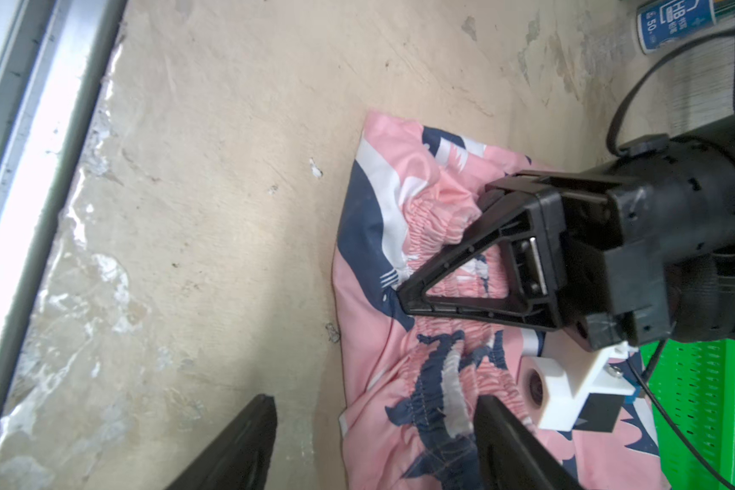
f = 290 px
Can you tell me the distance from the gripper's fingers to the green basket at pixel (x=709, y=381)?
398 mm.
